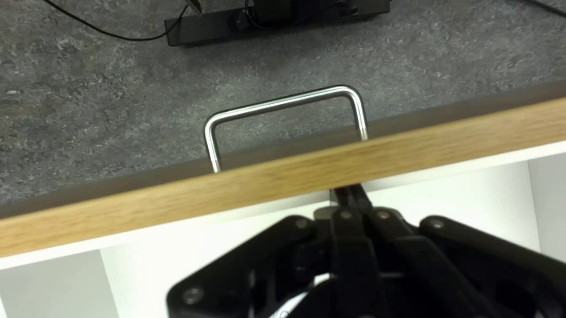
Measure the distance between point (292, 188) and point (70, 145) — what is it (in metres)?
1.072

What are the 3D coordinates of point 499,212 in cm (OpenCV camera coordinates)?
(17.6, 4.3, 26.4)

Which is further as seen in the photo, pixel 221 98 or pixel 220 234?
pixel 221 98

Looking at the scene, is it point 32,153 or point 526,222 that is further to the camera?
point 32,153

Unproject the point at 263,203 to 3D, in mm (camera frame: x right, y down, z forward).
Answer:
(-10, 21, 155)

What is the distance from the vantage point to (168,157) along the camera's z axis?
995 mm

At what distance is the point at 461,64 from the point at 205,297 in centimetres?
104.8

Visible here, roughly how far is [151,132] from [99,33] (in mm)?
317

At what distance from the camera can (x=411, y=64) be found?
939mm

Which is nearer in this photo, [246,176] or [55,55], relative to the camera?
[246,176]

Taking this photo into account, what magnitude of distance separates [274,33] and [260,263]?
0.928 metres

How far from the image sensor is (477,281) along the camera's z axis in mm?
106

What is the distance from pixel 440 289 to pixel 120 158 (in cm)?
106.9

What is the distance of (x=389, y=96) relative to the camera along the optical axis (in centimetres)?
95.2

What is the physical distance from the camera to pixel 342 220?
123mm

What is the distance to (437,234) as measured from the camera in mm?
114

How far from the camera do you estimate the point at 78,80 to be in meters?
0.967

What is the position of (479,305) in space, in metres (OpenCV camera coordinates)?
(0.044, 0.033, 0.074)

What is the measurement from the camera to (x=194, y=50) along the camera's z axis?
0.949m

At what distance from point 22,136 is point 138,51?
0.453 metres

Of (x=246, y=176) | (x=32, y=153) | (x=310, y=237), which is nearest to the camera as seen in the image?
(x=310, y=237)

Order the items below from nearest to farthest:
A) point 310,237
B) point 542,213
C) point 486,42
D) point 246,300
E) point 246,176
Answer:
1. point 246,300
2. point 310,237
3. point 246,176
4. point 542,213
5. point 486,42

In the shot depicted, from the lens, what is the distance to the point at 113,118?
983 mm
